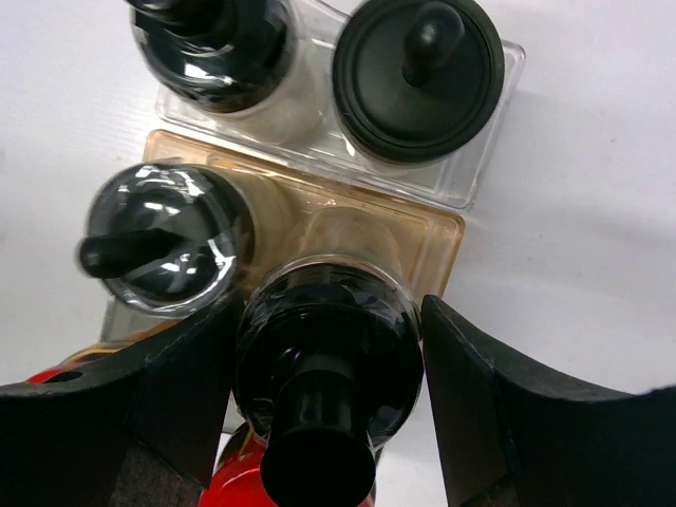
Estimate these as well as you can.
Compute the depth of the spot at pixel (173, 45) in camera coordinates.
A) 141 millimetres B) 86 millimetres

A) 141 millimetres

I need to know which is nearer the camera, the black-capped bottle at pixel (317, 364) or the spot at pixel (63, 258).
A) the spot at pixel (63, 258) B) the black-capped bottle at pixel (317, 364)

B) the black-capped bottle at pixel (317, 364)

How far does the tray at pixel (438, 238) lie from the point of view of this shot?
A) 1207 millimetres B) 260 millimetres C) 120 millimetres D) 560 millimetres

B) 260 millimetres

